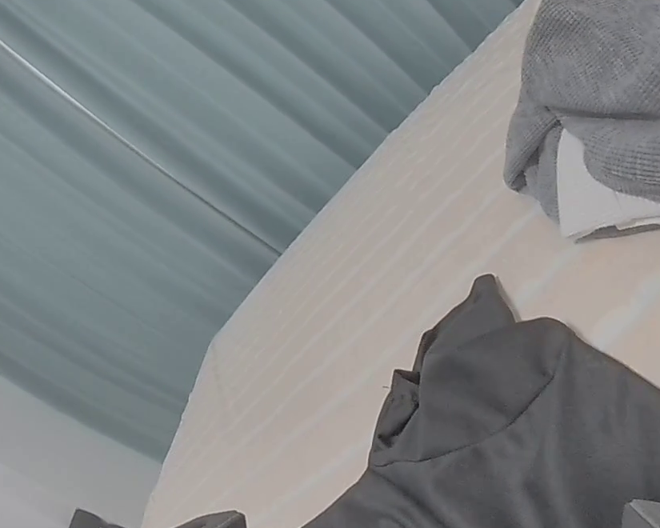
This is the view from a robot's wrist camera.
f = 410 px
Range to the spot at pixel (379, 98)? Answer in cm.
132.3

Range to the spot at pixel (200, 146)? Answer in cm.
144.3

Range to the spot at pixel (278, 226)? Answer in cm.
156.5

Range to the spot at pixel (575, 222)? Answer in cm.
23.4

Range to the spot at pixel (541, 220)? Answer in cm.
30.1

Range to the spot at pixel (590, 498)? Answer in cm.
13.6

